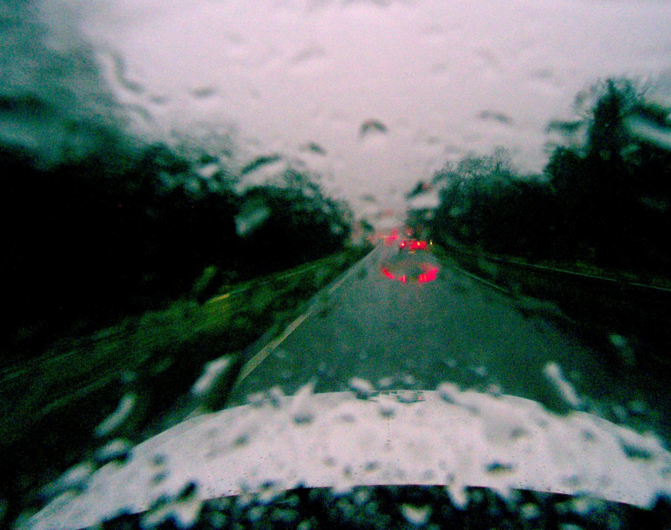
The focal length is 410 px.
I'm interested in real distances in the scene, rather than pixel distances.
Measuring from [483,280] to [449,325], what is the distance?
324 inches

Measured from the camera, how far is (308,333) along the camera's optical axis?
6.99 metres

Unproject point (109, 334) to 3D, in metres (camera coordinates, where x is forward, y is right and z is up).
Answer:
(8.16, -4.05, -1.21)

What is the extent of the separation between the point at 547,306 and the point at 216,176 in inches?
715

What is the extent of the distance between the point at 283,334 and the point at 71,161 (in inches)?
474

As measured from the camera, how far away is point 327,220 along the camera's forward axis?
166 feet

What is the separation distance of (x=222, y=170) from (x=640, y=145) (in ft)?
65.7

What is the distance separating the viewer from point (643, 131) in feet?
53.0

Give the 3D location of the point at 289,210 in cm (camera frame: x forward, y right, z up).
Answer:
(3872, -420, 504)

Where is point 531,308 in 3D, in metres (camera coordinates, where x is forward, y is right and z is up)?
(8.54, 4.20, -0.93)

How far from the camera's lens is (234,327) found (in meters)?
7.09

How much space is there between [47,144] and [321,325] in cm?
1189

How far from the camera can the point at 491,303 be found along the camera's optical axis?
9177 mm

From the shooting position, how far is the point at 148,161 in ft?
51.0

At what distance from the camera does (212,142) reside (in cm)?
2040

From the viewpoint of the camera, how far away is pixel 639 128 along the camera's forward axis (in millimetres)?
16456

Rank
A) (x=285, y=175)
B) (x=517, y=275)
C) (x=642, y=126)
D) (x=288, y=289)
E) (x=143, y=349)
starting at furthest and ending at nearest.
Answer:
(x=285, y=175), (x=642, y=126), (x=517, y=275), (x=288, y=289), (x=143, y=349)

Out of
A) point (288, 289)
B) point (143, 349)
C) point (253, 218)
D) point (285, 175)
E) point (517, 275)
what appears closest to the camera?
point (143, 349)

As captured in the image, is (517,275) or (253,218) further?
(253,218)

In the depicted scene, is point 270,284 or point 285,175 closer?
point 270,284

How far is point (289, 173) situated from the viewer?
124ft

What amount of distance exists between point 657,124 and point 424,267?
15896 millimetres

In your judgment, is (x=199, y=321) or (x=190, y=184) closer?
(x=199, y=321)
